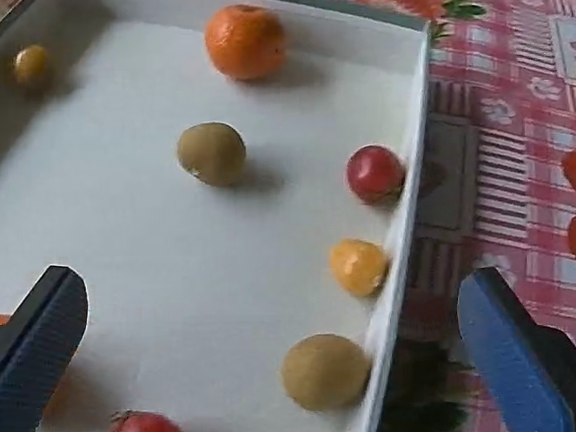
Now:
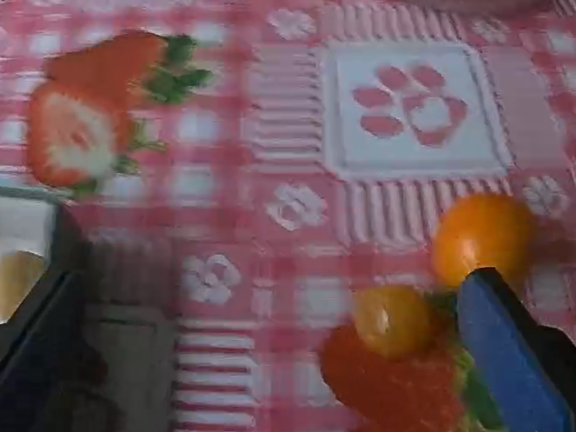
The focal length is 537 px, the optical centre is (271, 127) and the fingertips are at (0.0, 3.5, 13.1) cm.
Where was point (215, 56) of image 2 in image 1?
[484, 1]
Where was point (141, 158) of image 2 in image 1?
[444, 42]
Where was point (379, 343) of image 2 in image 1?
out of view
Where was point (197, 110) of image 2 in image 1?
[478, 26]
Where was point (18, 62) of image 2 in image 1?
out of view
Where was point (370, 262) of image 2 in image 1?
out of view
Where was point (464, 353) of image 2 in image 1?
out of view
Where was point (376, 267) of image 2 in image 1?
out of view
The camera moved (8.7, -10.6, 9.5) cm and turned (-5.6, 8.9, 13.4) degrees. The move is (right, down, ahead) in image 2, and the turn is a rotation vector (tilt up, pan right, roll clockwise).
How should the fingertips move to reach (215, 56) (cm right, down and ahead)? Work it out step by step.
Same point in image 1: (484, 1)
Lens distortion: too large to triangulate
Estimated depth: about 23.2 cm
Right of the camera = (x - centre x) * depth / focal length = (215 - 271) * 23.2 / 537 = -2.4 cm
Down from the camera = (y - centre y) * depth / focal length = (56 - 127) * 23.2 / 537 = -3.1 cm
From the fingertips = (right, down, depth) - fingertips = (-2.4, -3.1, 23.2) - (0.0, 3.5, 13.1) = (-2.4, -6.6, 10.1) cm
Between the fingers? no
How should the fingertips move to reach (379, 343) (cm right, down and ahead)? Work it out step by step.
Same point in image 1: out of view, so can't triangulate
Estimated depth: about 15.0 cm
Right of the camera: about 3.2 cm
Down from the camera: about 6.5 cm
From the fingertips = (right, down, depth) - fingertips = (3.2, 6.5, 15.0) - (0.0, 3.5, 13.1) = (3.2, 3.0, 1.9) cm
Between the fingers? no
